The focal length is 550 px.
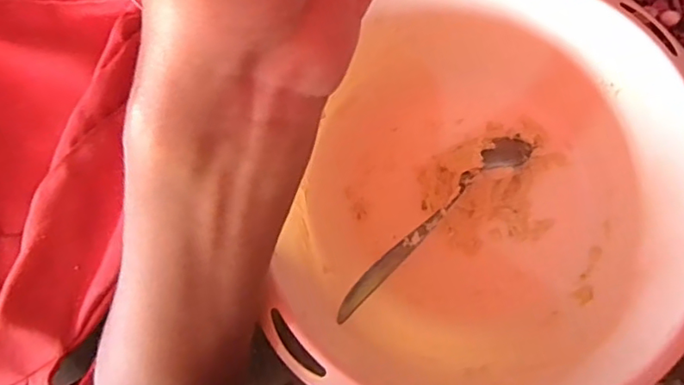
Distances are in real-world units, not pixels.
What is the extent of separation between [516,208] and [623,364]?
0.408ft

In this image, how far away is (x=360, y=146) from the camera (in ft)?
1.254

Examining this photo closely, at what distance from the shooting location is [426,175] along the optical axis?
0.368m

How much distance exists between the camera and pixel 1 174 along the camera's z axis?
392 millimetres

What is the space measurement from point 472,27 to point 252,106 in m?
0.259

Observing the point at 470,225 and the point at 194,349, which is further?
the point at 470,225

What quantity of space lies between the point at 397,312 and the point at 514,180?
118 millimetres

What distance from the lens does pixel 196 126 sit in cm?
14.1

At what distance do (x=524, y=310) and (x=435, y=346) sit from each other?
0.065 metres

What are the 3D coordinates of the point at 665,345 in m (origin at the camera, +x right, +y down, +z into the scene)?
(0.155, 0.073, 0.258)

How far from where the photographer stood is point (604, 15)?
288 mm

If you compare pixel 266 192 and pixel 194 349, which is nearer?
pixel 266 192

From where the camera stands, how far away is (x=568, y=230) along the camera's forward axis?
0.363 metres

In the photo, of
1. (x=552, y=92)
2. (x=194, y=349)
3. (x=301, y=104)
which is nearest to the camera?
(x=301, y=104)

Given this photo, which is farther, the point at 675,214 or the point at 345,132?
the point at 345,132

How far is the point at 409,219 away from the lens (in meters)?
0.383

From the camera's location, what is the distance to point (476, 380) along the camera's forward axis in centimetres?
30.6

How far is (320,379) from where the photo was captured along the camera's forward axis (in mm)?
277

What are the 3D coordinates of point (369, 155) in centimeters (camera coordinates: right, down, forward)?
(2.0, -2.7, 38.4)

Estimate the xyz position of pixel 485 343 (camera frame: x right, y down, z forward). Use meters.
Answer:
(0.088, 0.091, 0.336)

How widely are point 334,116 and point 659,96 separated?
0.647ft

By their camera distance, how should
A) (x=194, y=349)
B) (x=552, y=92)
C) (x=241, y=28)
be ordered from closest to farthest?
(x=241, y=28) → (x=194, y=349) → (x=552, y=92)

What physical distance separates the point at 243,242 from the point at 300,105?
0.061m
